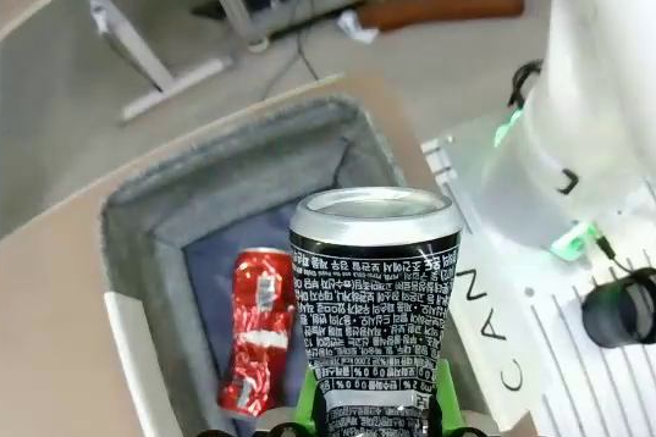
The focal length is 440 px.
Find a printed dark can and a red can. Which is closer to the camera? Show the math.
Printed dark can: at (375, 335), depth ≈ 11.4 cm
Red can: at (259, 327), depth ≈ 33.0 cm
Comparison: 11.4 < 33.0
Closer: printed dark can
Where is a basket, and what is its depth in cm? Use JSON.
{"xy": [138, 232], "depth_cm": 35.7}
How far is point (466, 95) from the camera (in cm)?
126.1
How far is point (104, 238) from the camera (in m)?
0.298
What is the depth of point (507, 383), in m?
0.265
